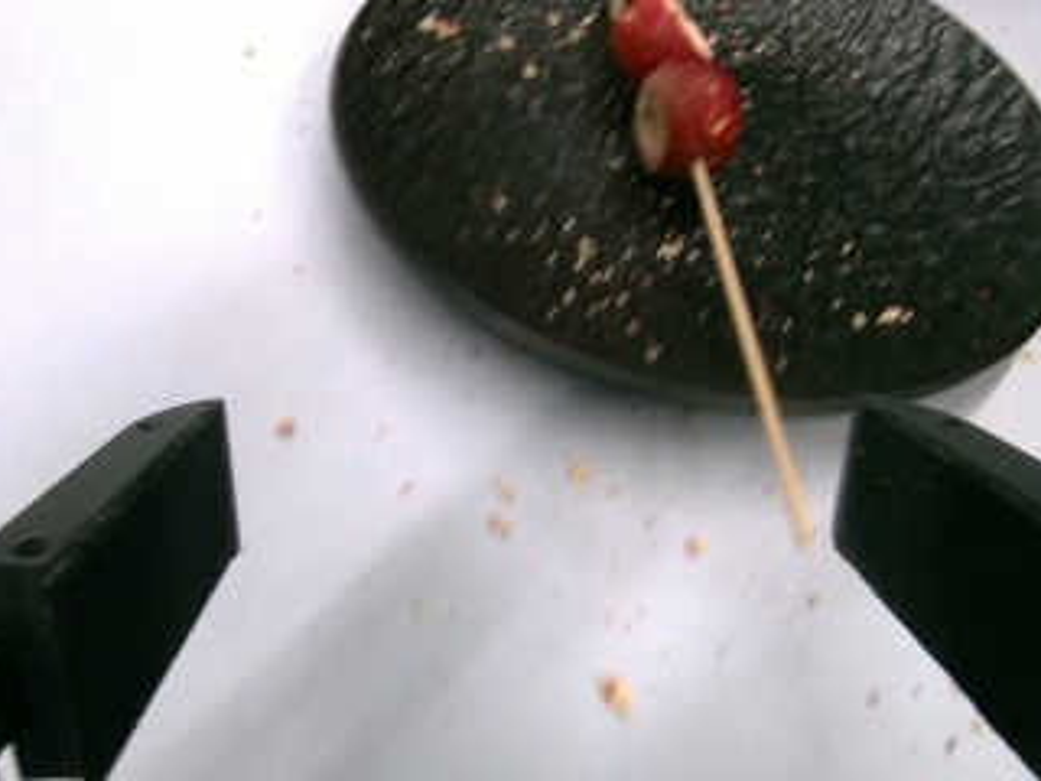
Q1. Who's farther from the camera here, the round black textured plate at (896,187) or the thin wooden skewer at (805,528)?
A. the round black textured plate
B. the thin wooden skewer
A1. A

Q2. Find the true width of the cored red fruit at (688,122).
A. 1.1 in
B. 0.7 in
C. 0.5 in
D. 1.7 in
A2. A

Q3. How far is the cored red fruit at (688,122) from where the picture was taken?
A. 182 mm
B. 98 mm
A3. A

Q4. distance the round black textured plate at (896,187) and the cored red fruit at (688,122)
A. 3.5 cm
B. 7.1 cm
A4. B

